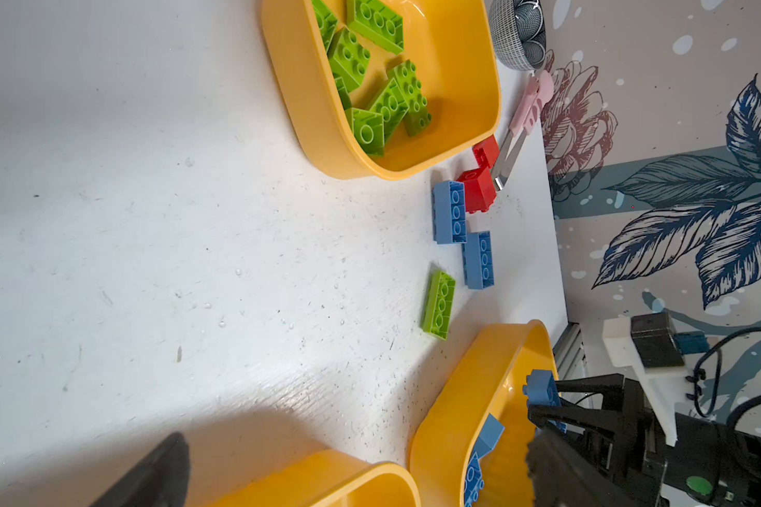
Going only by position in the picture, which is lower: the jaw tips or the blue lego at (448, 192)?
the jaw tips
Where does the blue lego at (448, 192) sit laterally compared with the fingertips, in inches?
right 3.9 in
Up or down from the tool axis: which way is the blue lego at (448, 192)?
down
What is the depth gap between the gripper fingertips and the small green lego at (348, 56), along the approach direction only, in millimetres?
246 mm
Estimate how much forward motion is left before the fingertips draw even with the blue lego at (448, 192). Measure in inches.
11.6 in
